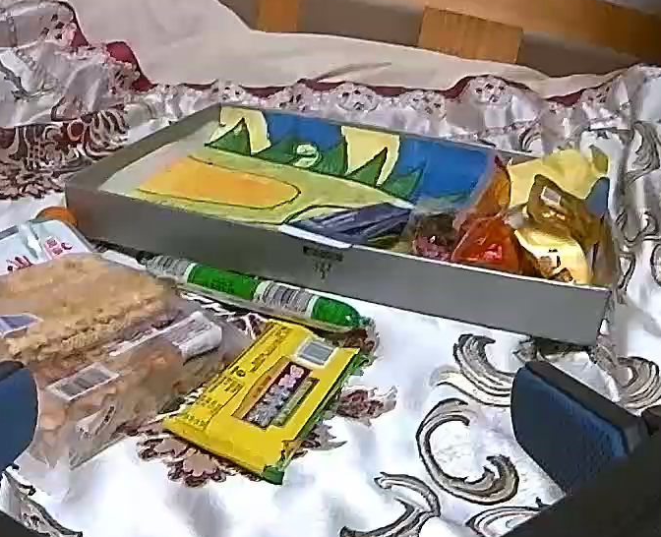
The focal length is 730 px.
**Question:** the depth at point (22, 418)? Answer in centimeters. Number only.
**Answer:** 11.9

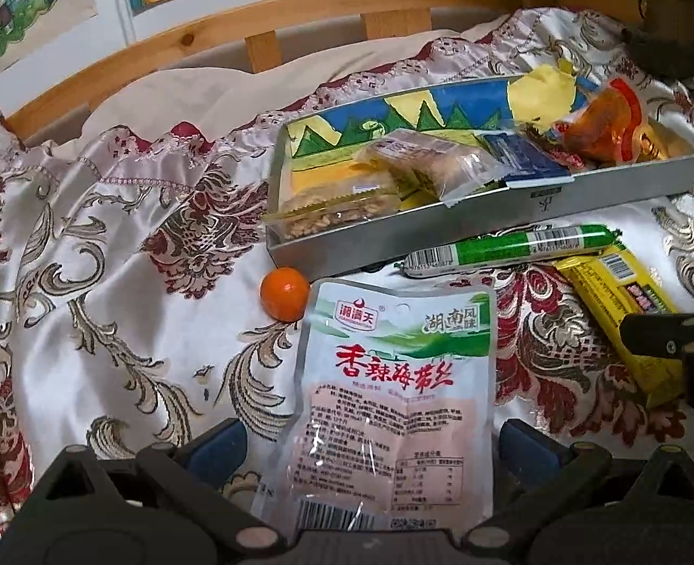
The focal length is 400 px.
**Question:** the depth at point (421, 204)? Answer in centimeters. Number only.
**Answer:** 25.3

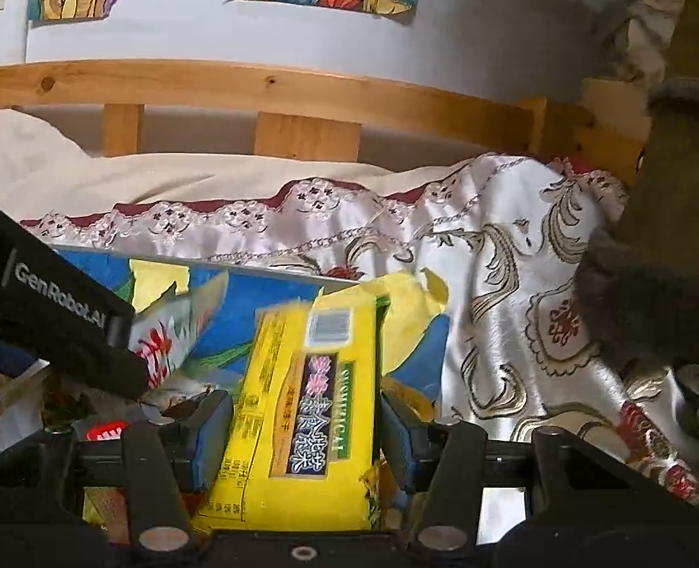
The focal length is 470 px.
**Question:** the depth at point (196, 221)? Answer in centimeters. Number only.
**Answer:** 40.8

